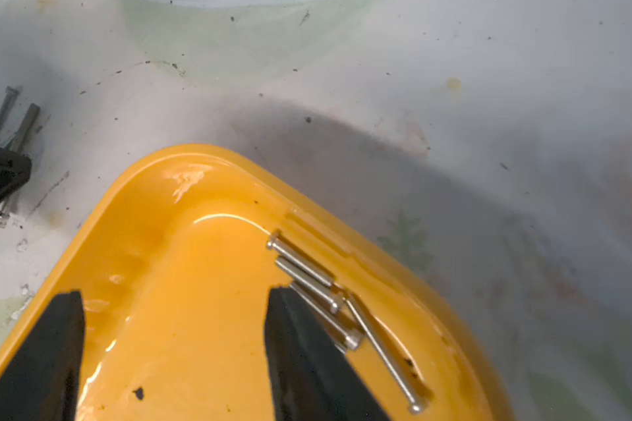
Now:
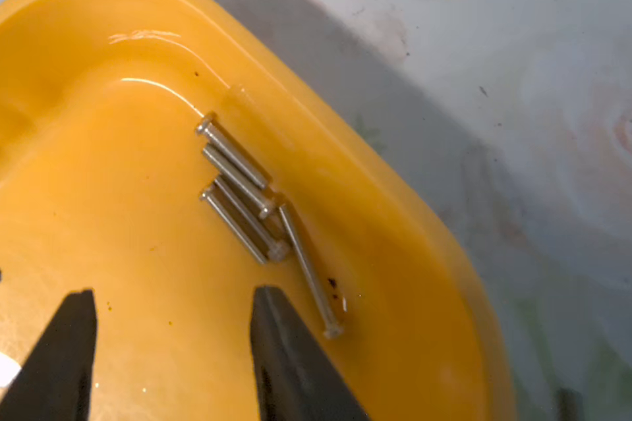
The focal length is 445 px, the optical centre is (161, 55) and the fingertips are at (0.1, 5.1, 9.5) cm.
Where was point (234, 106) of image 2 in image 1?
[292, 220]
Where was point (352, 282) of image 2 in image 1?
[419, 358]
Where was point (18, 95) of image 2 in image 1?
[134, 244]
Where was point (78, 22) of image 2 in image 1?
[163, 184]
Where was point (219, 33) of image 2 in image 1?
[251, 176]
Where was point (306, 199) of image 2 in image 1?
[365, 290]
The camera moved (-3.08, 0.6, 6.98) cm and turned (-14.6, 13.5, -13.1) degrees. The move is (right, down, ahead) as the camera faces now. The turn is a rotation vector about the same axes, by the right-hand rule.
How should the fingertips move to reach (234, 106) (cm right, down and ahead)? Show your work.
Same point in image 1: (292, 220)
Lens distortion: small
Corrected for the turn = (292, 220) rotated by (14.6, -13.5, 13.1) degrees = (155, 108)
Disparity in x = 155 - 234 = -79 px
Pixels from centre = 155 - 161 = -6 px
Depth = (focal length × move right - pixels from centre × move ahead) / disparity = (445 × (-3.08) - (-6) × 6.98) / (-79) = (-1370.6 - (-41.88)) / (-79) = -1328.72 / (-79) = 16.8 cm
Right of the camera = (x - centre x) × depth / focal length = (234 - 161) × 16.8 / 445 = 2.8 cm
Down from the camera = (y - centre y) × depth / focal length = (106 - 55) × 16.8 / 445 = 1.9 cm
From the fingertips = (right, down, depth) - fingertips = (2.8, 1.9, 16.8) - (0.1, 5.1, 9.5) = (2.7, -3.2, 7.3) cm
Between the fingers? no
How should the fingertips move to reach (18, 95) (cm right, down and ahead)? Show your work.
Same point in image 1: (134, 244)
Lens distortion: small, but non-square pixels can throw off triangulation
Depth by eye ≈ 16.8 cm
Right of the camera = (x - centre x) × depth / focal length = (18 - 161) × 16.8 / 445 = -5.4 cm
Down from the camera = (y - centre y) × depth / focal length = (95 - 55) × 16.8 / 445 = 1.5 cm
From the fingertips = (right, down, depth) - fingertips = (-5.4, 1.5, 16.8) - (0.1, 5.1, 9.5) = (-5.5, -3.6, 7.3) cm
Between the fingers? no
